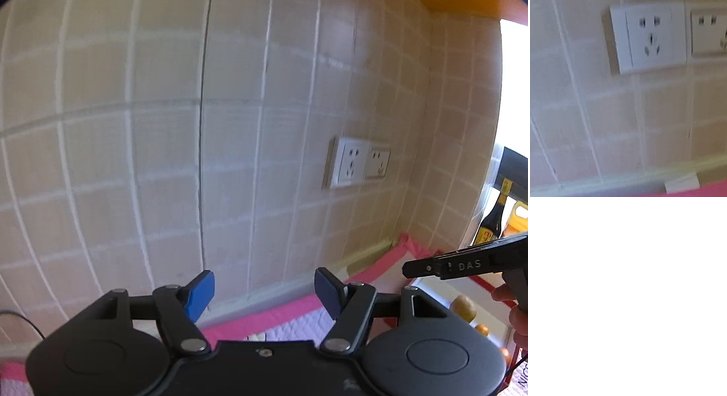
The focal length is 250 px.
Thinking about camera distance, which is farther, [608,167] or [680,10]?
[608,167]

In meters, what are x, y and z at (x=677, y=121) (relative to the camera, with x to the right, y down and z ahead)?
(0.073, 0.033, 0.368)

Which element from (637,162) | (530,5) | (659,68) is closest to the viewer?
(530,5)

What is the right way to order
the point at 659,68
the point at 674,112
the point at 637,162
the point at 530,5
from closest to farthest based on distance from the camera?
the point at 530,5, the point at 659,68, the point at 674,112, the point at 637,162

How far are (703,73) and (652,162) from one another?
0.167 metres

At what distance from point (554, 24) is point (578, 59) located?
5.3cm

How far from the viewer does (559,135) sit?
1.158ft

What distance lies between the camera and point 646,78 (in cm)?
32.8

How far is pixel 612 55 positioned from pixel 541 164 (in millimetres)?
207

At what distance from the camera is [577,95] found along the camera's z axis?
326mm

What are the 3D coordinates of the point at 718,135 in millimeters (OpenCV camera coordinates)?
(147, 57, 392)

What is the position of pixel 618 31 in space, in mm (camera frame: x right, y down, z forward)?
(-11, -78, 289)

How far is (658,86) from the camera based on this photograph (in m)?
0.336

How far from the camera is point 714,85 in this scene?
344mm

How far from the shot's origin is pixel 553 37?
0.285 meters

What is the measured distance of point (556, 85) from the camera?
0.315m

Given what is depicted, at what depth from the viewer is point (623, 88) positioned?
33.0 cm

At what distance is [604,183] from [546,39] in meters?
0.252

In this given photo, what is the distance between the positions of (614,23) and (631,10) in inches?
0.98

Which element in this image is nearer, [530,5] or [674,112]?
[530,5]

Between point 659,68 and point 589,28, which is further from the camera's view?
point 659,68

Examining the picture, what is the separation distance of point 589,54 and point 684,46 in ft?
0.386

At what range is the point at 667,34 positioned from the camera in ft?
0.974
